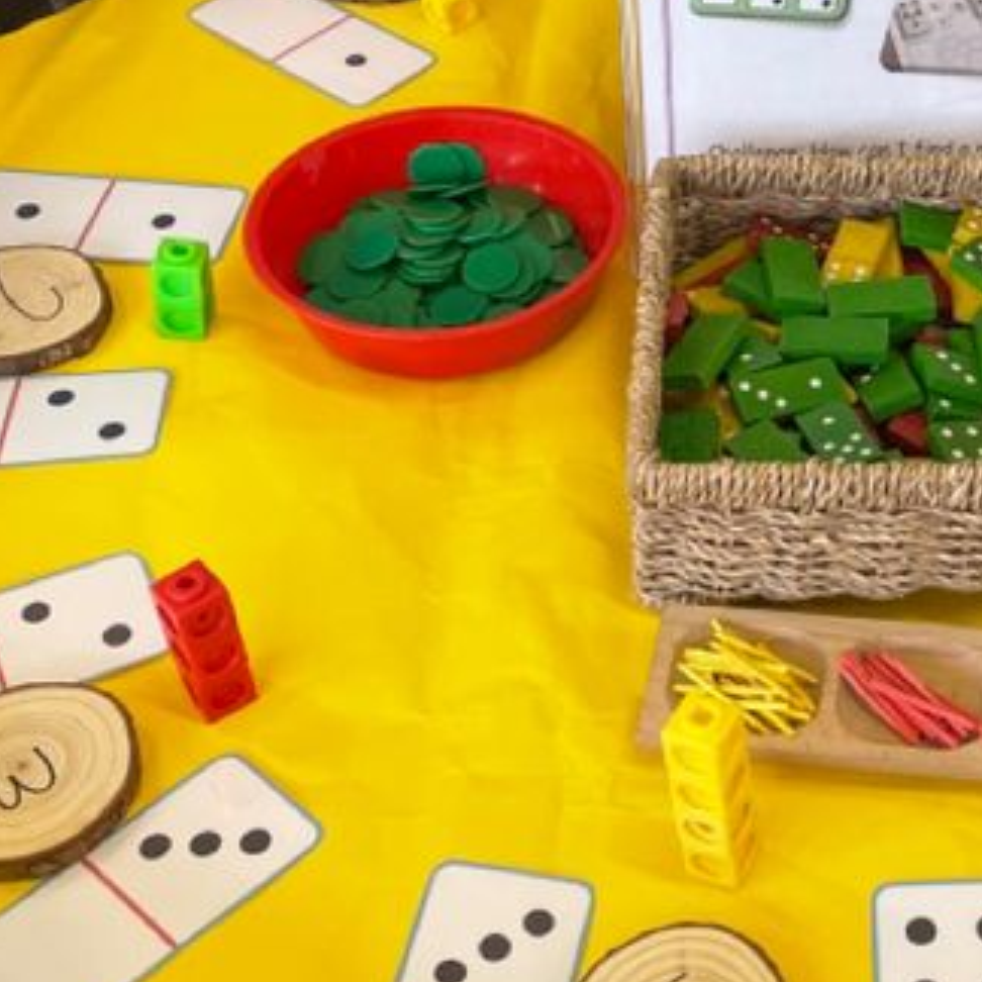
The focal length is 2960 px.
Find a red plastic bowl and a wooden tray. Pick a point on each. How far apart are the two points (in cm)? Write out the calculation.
Red plastic bowl: at (386, 171), depth: about 122.7 cm
Wooden tray: at (962, 683), depth: about 103.5 cm
Difference across the image: about 30.1 cm
Depth difference = 122.7 - 103.5 = 19.2 cm
Total distance = sqrt(difference across the image^2 + depth difference^2) = sqrt(30.1^2 + 19.2^2) = 35.7 cm
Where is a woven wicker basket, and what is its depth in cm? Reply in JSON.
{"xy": [886, 495], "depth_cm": 101.1}
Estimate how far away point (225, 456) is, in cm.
111.2
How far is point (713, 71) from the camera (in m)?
1.181
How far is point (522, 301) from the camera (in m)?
1.164
